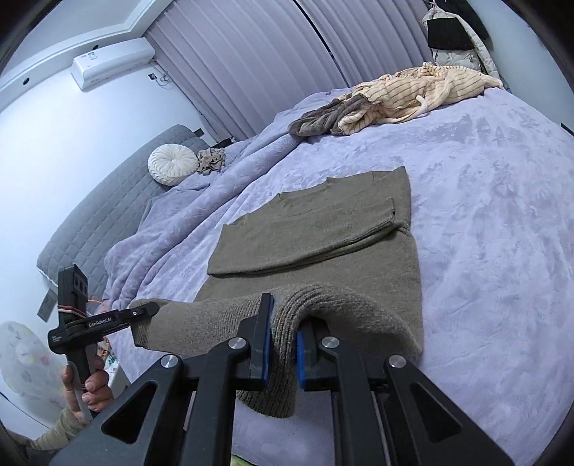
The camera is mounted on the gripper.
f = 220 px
I'm checking: the point at (264, 327) further than 50 mm from the camera?
Yes.

Between the point at (264, 327) and the point at (254, 144), how far is it (mm)? No need to be exact.
1159

In this picture, how far from the camera is the point at (252, 355) (mm)? No need to be exact.
71

Compared to the point at (354, 258), how much farther from the lens is the point at (163, 128) (mm)? No need to be exact.
1393

Can you tell if the point at (254, 144) is more than 3000 mm away from the camera?
No.

Depth of the point at (363, 329) from the viewer (mm)? No need to be exact.
105

what is distance of the point at (198, 151) to the camera
(Unit: mm) No need to be exact.
1626

